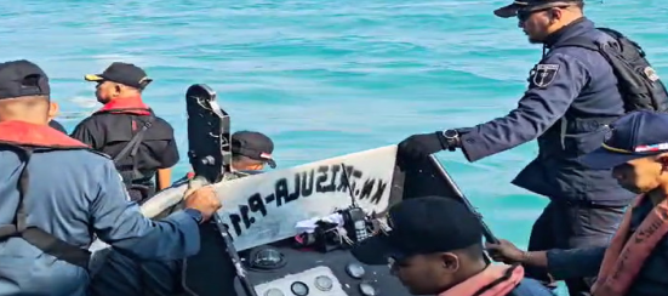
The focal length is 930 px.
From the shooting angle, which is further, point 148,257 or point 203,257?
point 203,257

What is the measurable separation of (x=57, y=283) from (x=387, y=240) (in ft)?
3.36

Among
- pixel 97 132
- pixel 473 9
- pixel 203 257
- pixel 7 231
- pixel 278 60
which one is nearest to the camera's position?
pixel 7 231

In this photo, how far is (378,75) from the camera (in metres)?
21.4

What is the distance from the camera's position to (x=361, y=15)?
37268 mm

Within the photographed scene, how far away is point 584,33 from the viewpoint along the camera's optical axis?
13.0ft

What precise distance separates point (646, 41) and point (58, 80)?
662 inches

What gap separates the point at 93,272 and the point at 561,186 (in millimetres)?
1992

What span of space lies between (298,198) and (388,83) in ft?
55.6

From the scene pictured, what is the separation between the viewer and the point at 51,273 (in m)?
2.71

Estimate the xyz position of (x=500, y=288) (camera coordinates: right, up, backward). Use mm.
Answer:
(386, -327, -2236)

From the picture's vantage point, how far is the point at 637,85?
3.94 metres

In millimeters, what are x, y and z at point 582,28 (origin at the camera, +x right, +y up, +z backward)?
(1034, 500, -3967)

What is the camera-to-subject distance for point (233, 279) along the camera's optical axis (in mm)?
3266

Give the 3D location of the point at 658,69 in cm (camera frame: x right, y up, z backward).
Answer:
(733, 178, -2168)

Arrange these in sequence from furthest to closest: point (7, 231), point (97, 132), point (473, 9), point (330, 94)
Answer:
point (473, 9) > point (330, 94) > point (97, 132) > point (7, 231)

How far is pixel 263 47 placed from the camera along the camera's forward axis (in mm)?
26730

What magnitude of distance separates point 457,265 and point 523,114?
5.76ft

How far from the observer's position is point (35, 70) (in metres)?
2.72

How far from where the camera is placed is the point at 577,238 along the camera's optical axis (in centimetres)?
414

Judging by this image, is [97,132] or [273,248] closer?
[273,248]

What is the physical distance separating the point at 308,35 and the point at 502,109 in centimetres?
1322

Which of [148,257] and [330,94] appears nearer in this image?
[148,257]
